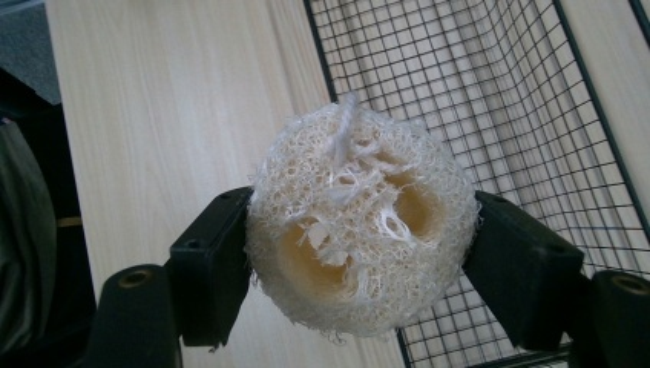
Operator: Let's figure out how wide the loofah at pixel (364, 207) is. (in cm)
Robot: 5.8 centimetres.
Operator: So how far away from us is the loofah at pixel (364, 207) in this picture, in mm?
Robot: 80 millimetres.
